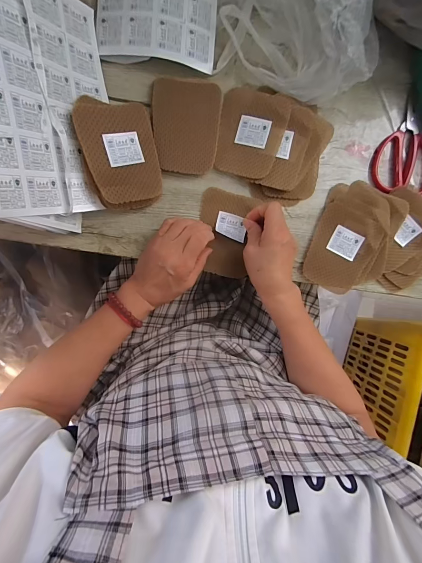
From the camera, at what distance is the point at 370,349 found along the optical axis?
870 millimetres

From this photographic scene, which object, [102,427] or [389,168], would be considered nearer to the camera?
[102,427]

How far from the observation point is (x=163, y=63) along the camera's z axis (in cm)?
40.0

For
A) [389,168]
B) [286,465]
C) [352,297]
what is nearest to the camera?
[286,465]

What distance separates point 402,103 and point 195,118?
0.349 metres

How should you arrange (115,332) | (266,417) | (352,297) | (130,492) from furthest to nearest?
(352,297), (115,332), (266,417), (130,492)

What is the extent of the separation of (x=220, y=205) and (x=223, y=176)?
43 millimetres

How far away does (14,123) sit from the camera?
11.63 inches

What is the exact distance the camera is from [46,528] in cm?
17.4

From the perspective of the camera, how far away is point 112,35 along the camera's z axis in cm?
38.9

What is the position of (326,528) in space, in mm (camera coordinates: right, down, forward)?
(77, 165, 192)

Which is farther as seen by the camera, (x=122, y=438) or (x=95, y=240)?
(x=95, y=240)

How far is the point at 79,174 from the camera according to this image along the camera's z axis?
369mm

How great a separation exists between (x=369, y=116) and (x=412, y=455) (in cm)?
71.3

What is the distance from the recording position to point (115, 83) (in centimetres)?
40.5

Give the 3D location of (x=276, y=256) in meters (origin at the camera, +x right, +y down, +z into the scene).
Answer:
(0.084, -0.032, 0.367)

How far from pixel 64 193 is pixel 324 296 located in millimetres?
880

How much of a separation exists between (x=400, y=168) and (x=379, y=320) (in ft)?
1.810

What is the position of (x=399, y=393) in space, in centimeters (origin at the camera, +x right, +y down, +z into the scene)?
(47.6, 28.3, 72.6)

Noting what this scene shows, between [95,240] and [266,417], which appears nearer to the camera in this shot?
[266,417]

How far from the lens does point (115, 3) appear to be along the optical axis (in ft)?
1.277

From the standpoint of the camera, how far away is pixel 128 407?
258 millimetres

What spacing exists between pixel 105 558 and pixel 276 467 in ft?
0.396
